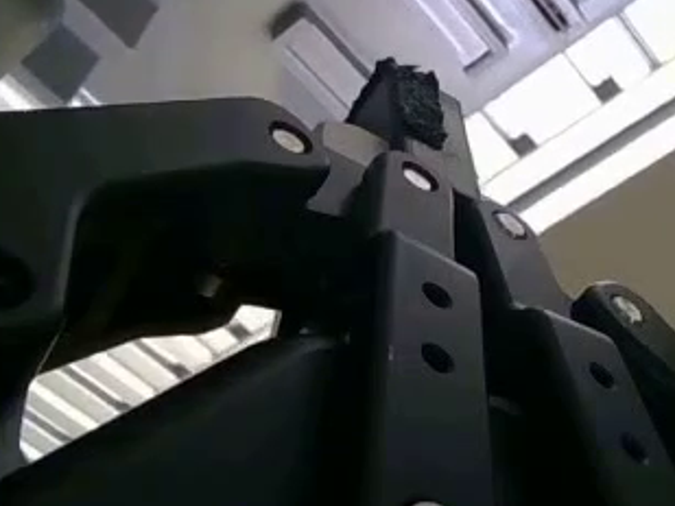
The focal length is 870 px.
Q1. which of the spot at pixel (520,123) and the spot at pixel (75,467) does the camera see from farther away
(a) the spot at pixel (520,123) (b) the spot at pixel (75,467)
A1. a

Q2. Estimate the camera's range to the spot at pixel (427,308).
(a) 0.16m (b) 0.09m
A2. b

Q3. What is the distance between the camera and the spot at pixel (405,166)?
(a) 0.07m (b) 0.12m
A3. b

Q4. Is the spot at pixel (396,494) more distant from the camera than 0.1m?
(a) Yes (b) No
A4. b

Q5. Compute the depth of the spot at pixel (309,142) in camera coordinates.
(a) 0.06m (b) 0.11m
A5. b

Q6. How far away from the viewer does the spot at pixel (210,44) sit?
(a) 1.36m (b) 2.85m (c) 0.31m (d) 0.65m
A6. c

